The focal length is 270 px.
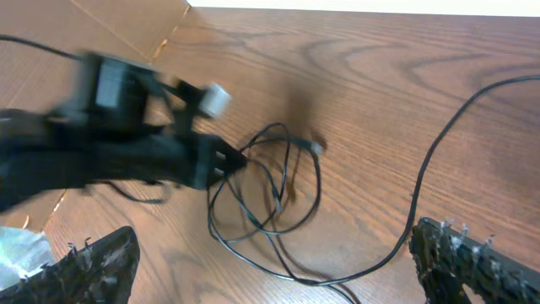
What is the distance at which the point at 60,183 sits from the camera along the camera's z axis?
0.227 meters

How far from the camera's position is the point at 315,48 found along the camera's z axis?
0.522 metres

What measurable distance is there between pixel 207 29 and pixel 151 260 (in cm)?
59.3

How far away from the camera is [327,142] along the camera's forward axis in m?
0.430

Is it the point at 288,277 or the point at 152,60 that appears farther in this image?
the point at 152,60

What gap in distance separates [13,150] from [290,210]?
32.3cm

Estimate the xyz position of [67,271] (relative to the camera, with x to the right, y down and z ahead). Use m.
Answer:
(-0.047, 0.029, 0.064)

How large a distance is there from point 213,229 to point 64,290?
42.9cm

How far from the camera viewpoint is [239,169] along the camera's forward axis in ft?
1.283

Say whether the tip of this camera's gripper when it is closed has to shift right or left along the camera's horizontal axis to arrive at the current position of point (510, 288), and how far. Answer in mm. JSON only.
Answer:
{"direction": "right", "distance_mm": 51}

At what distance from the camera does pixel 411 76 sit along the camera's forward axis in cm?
40.3

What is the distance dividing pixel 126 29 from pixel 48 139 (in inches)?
26.30

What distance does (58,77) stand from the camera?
2.285ft

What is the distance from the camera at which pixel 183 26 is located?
838 millimetres

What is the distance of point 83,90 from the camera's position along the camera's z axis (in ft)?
0.769

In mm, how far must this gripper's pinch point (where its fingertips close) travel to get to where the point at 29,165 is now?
215

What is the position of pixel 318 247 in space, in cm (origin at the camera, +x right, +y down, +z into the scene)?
(7.0, 13.3, 37.4)

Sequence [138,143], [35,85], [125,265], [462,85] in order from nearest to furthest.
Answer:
1. [125,265]
2. [138,143]
3. [462,85]
4. [35,85]

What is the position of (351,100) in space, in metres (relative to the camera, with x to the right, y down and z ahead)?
(0.134, -0.080, 0.438)

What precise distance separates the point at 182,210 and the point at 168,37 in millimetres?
589

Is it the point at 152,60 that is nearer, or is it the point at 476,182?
the point at 476,182

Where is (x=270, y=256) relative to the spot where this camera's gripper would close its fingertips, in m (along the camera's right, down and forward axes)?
(0.005, 0.121, 0.309)

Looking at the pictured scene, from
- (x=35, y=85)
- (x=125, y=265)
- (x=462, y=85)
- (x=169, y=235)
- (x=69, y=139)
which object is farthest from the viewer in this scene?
(x=35, y=85)

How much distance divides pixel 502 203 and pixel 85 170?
1.390 ft

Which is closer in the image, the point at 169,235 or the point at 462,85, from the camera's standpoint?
the point at 462,85

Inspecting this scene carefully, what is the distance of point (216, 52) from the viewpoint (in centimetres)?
68.9

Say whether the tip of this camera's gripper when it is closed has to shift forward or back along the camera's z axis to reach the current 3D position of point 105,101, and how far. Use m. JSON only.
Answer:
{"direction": "forward", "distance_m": 0.148}
